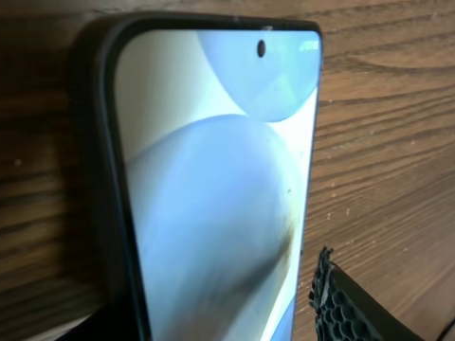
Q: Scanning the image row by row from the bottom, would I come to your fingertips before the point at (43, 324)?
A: No
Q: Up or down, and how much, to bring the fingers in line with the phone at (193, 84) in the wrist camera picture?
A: Up: 60 millimetres
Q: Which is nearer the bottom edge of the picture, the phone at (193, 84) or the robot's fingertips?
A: The robot's fingertips
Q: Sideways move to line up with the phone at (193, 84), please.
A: Left: 6 millimetres
